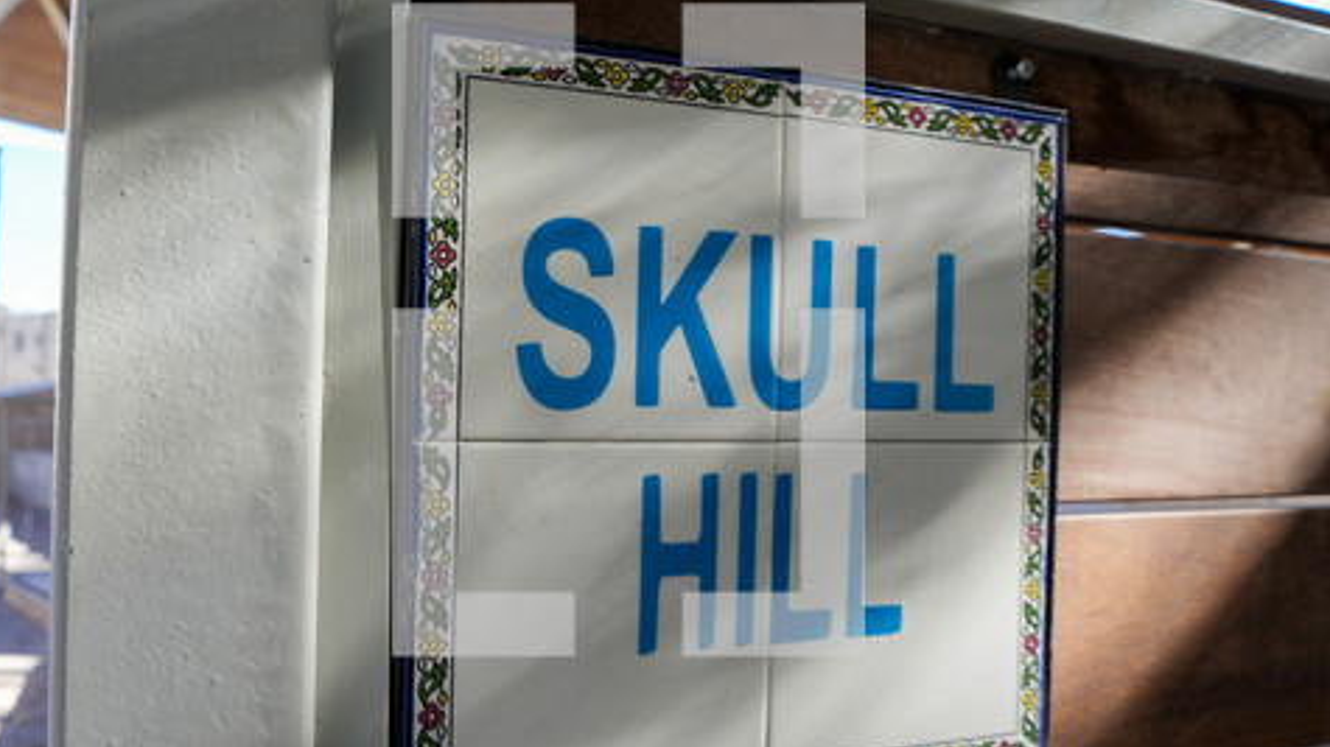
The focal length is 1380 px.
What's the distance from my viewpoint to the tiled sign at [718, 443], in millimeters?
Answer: 746
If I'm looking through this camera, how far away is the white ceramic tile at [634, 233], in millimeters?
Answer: 724
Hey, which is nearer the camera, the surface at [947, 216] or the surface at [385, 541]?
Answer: surface at [385, 541]
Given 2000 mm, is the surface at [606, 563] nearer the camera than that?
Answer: yes
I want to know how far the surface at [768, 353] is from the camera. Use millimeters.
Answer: 756
